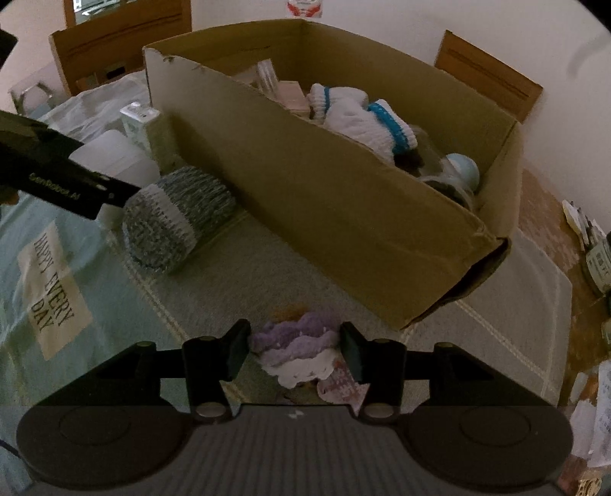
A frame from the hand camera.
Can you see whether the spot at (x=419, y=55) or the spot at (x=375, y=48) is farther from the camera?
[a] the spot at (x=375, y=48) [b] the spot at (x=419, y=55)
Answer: [b] the spot at (x=419, y=55)
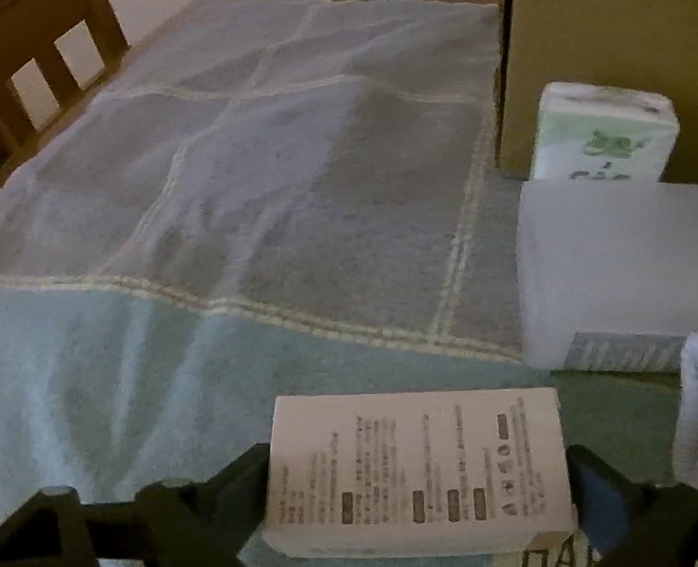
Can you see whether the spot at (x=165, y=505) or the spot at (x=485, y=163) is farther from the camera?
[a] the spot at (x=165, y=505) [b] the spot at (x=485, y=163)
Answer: [b] the spot at (x=485, y=163)
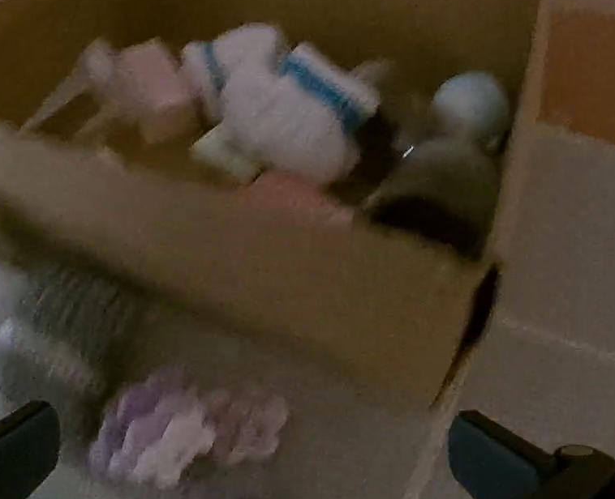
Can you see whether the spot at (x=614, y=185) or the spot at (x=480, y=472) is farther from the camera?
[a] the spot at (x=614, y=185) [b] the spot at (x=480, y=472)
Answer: [a] the spot at (x=614, y=185)
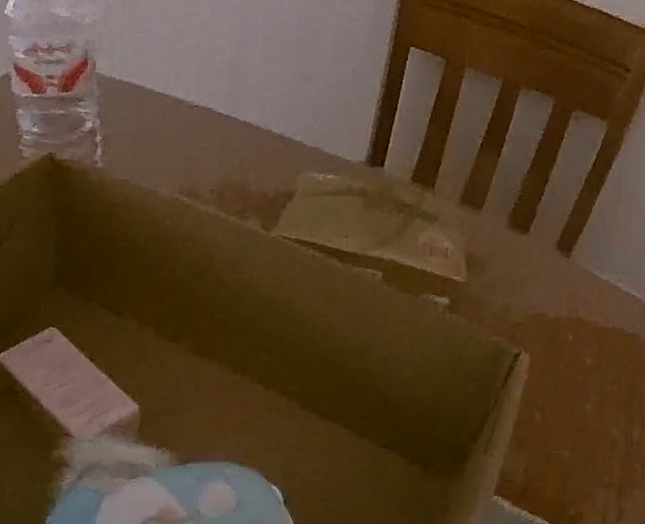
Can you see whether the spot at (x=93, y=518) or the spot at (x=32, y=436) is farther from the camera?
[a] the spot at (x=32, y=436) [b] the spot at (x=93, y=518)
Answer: [a] the spot at (x=32, y=436)
